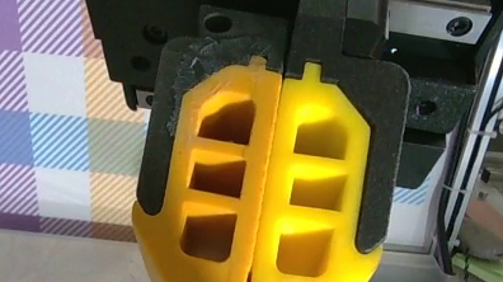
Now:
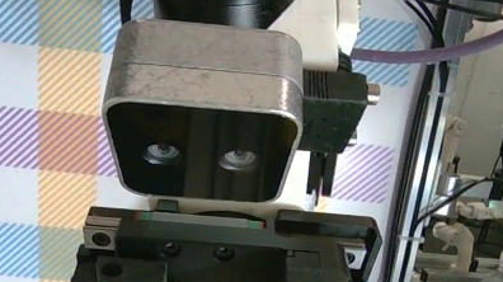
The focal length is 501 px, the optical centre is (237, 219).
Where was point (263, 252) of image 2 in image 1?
moved
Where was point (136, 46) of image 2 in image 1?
moved
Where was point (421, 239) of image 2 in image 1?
[492, 133]
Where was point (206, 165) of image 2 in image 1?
moved
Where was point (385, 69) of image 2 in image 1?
out of view
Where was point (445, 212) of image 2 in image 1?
out of view
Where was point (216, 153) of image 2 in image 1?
moved
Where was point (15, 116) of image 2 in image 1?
out of view
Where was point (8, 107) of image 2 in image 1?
out of view
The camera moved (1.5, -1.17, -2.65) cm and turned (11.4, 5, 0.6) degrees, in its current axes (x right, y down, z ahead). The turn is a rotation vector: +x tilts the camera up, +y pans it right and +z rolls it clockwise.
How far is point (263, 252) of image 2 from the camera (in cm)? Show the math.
Match in image 1: it moved, so can't triangulate
Depth by eye ≈ 15.5 cm
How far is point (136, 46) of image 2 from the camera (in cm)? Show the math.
Match in image 1: it moved, so can't triangulate
Depth by eye ≈ 11.2 cm
